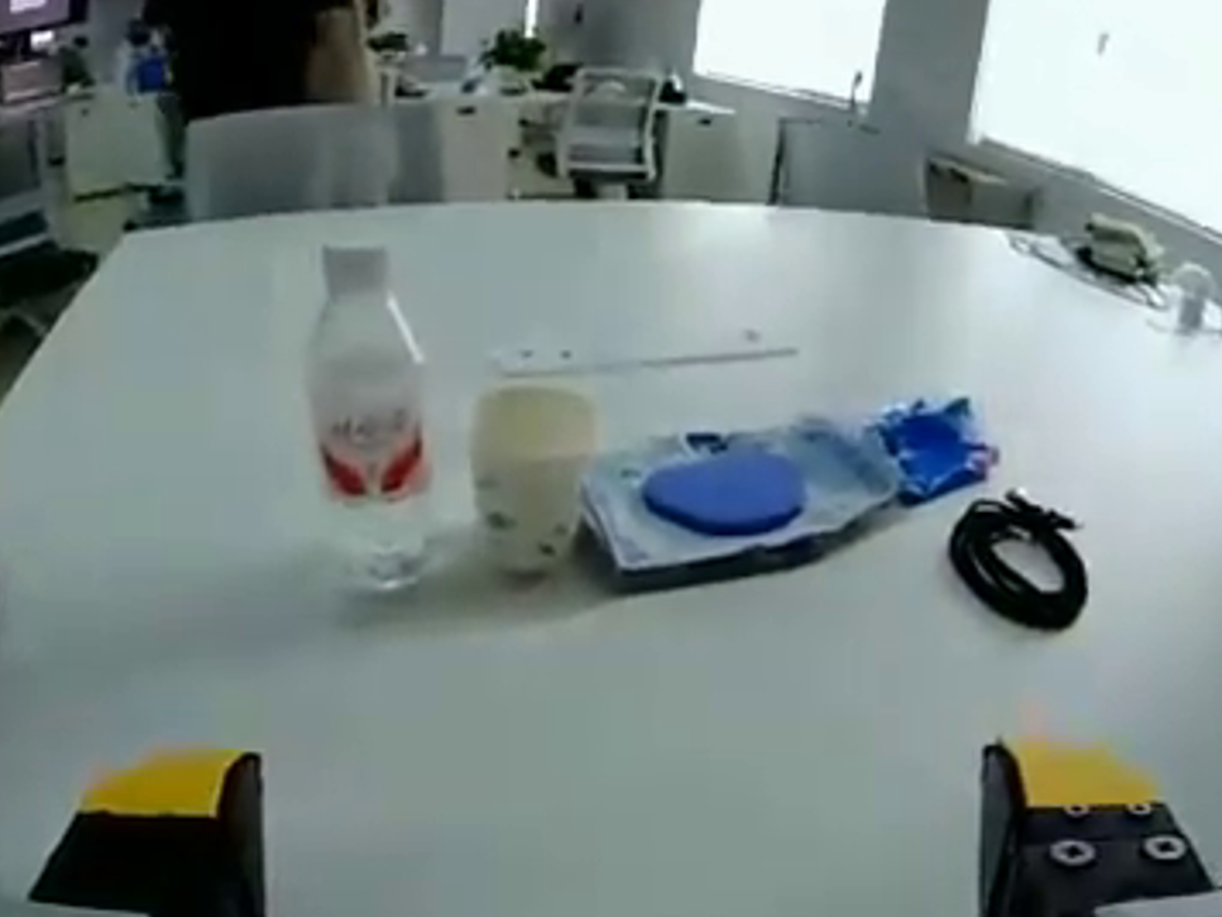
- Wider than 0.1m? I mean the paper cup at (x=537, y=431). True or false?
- false
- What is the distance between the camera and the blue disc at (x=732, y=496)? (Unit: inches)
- 17.6in
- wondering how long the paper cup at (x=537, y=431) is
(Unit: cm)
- 10.0cm
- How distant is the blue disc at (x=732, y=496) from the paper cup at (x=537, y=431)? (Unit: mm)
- 146mm
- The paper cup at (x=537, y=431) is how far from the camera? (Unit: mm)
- 361mm
